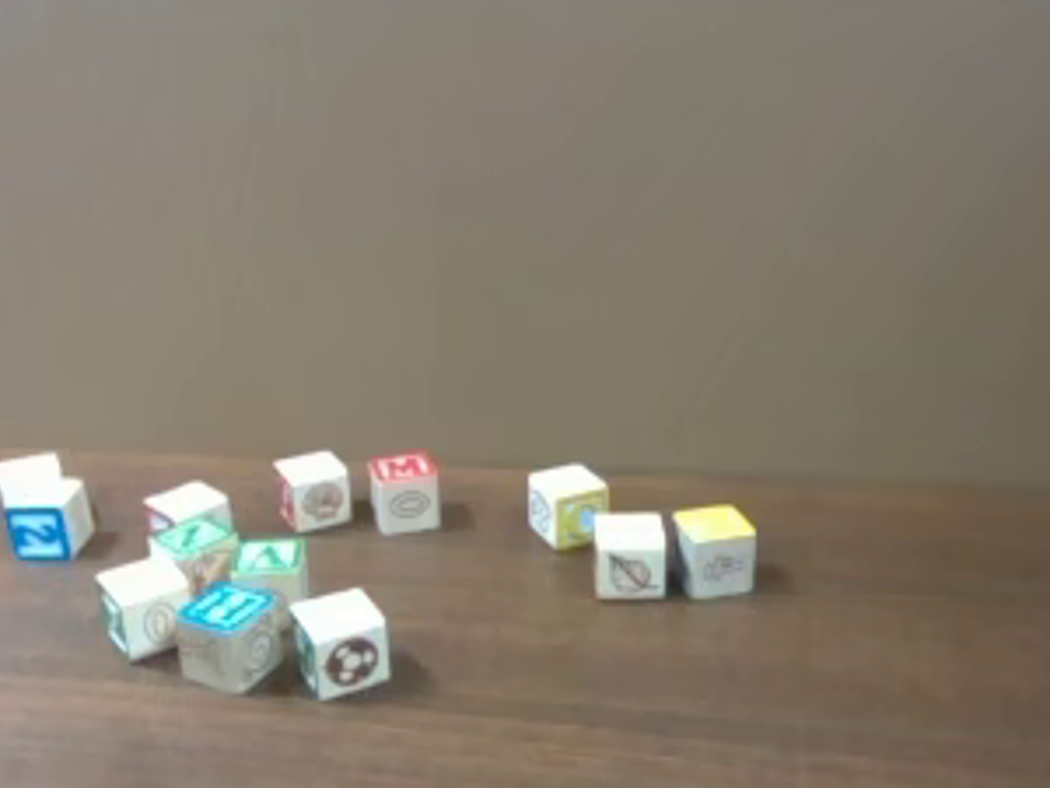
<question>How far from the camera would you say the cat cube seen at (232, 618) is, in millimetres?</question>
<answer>447</answer>
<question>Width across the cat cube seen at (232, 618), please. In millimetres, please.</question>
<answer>41</answer>
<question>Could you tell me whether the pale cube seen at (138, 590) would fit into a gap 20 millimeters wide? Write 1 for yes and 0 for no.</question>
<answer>0</answer>
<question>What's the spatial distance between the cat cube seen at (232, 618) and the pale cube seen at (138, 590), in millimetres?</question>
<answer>50</answer>
